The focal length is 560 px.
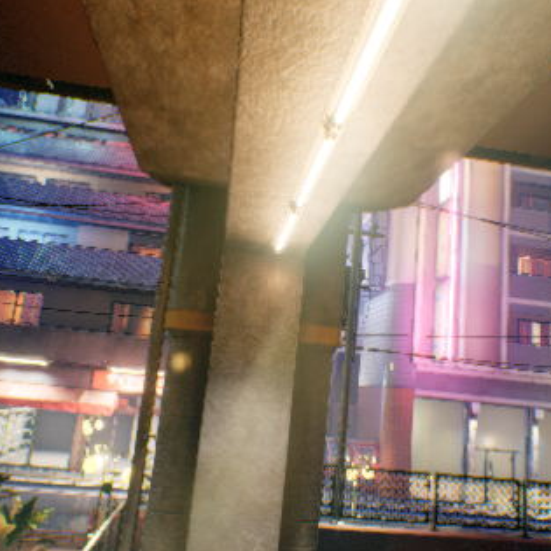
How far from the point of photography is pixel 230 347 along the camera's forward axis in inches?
391

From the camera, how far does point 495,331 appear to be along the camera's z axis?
80.4 ft

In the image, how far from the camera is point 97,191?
28.4 metres

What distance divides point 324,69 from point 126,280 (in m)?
19.3

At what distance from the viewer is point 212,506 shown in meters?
9.40

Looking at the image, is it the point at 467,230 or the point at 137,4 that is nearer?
the point at 137,4

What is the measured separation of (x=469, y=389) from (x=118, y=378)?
14781 millimetres

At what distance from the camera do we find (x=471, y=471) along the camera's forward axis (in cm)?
2328

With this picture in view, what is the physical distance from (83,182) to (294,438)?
22296mm

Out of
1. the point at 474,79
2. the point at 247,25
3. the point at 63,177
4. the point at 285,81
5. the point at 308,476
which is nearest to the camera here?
the point at 247,25

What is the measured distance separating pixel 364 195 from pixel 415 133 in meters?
2.24

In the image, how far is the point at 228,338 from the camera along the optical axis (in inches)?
392

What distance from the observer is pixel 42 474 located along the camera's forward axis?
21.1 m

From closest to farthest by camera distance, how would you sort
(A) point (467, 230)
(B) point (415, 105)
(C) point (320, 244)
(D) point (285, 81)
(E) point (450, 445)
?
(D) point (285, 81)
(B) point (415, 105)
(C) point (320, 244)
(A) point (467, 230)
(E) point (450, 445)

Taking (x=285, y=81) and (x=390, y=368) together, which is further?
(x=390, y=368)

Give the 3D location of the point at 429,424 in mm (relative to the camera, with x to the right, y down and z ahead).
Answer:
(8655, 8306, 30928)

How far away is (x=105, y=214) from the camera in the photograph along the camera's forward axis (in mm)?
25135

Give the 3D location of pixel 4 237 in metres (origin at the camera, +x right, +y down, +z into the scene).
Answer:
(-11.11, -1.58, 23.49)

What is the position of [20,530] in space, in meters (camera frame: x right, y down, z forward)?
(-4.67, 4.70, 10.47)

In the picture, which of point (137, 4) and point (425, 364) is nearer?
point (137, 4)

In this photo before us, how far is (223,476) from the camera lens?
951 centimetres

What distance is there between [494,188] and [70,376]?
66.8 feet

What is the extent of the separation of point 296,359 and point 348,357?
3.57 meters
